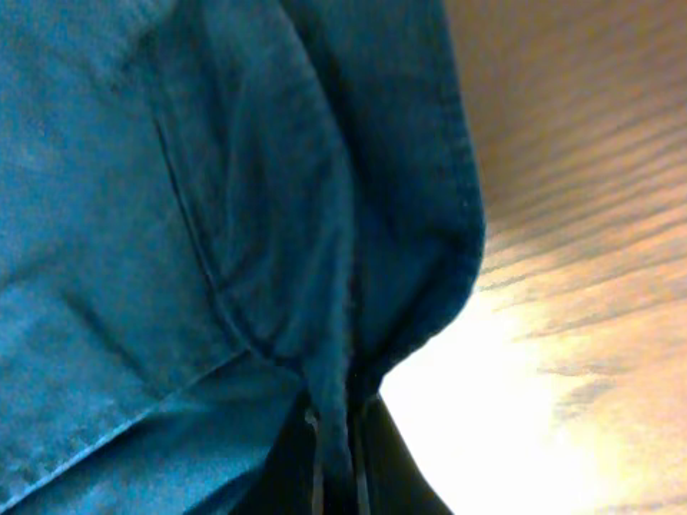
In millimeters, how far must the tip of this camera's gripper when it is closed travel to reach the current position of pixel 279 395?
57

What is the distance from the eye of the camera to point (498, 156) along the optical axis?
5.21 inches

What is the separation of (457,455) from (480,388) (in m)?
0.025

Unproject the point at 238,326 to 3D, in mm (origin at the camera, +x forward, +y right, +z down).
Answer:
(145, -33, 22)

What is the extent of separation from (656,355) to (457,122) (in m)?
0.093

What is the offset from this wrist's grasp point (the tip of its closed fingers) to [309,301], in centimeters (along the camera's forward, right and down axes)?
(4.4, -0.9, -2.1)

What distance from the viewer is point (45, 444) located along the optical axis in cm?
15.7

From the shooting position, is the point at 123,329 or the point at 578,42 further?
the point at 123,329

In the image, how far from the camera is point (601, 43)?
12.5cm

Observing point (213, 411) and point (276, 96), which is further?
point (213, 411)

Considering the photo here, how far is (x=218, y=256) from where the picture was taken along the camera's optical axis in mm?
142

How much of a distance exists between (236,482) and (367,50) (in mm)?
140

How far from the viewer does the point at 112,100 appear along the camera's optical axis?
5.32 inches

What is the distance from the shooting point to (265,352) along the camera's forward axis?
0.478ft

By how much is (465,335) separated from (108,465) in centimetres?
12.8

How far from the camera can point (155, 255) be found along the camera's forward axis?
14.4 cm

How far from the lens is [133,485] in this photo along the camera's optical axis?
0.156m

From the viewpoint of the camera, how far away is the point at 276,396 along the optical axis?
0.148 meters

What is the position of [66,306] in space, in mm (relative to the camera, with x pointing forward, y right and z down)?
(149, -90, 16)

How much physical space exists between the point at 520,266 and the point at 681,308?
5.0cm

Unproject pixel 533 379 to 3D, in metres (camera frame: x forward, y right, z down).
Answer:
(0.145, 0.059, 0.038)

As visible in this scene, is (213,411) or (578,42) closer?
(578,42)

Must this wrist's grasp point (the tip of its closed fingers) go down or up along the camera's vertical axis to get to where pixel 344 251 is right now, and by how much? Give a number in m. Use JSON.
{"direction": "up", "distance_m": 0.036}

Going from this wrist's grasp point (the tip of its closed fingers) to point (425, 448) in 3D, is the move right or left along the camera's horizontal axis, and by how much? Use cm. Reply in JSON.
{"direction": "right", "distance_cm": 2.8}

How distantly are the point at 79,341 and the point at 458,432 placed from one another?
127 mm
